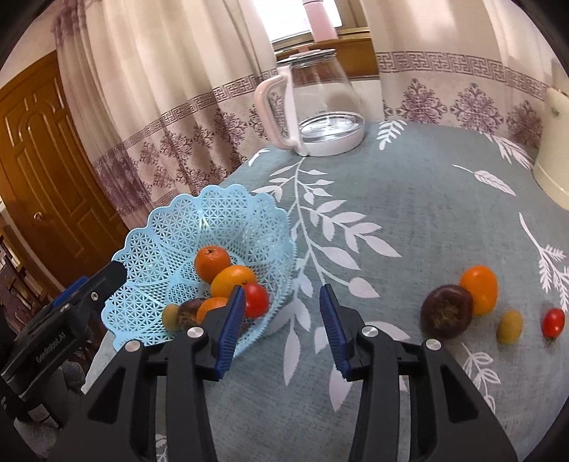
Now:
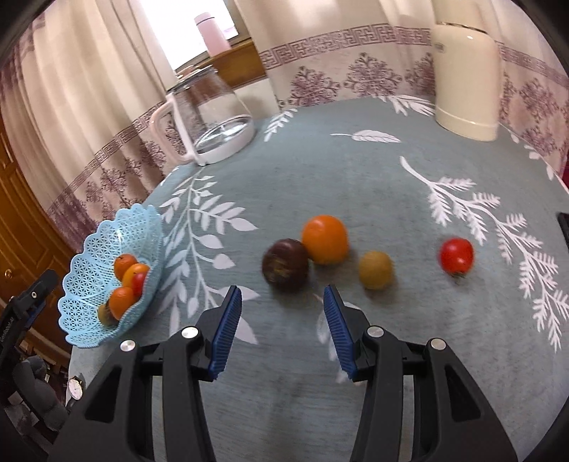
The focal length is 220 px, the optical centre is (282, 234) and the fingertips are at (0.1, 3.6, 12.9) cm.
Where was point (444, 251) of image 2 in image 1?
[547, 317]
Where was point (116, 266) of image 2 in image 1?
[202, 259]
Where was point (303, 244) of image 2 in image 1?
[471, 295]
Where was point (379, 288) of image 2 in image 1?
[509, 343]
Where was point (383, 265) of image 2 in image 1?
[520, 325]
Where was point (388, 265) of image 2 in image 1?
[521, 324]
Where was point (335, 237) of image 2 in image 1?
[491, 291]
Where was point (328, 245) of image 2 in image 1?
[486, 298]
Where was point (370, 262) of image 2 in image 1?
[514, 320]
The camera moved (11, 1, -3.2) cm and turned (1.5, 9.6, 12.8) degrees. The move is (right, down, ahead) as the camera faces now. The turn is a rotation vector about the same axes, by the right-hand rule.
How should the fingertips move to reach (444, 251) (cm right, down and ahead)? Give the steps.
Same point in image 1: (547, 317)
Lens distortion: too large to triangulate
Depth: about 12.7 cm
Right of the camera: about 11.8 cm
Down from the camera: about 1.3 cm
From the fingertips = (right, down, depth) - fingertips = (11.8, 1.3, 12.7) - (0.1, 3.6, 12.9) = (11.7, -2.3, -0.2) cm
Is that point where the fingertips would close? no
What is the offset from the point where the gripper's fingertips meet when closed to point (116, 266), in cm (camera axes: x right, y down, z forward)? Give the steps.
Same point in image 1: (202, 259)
Lens distortion: too large to triangulate
Depth: about 22.1 cm
Right of the camera: about -21.3 cm
Down from the camera: about 4.1 cm
From the fingertips = (right, down, depth) - fingertips = (-21.3, 4.1, 22.1) - (0.1, 3.6, 12.9) = (-21.4, 0.5, 9.2) cm
Is that point where the fingertips would close? no
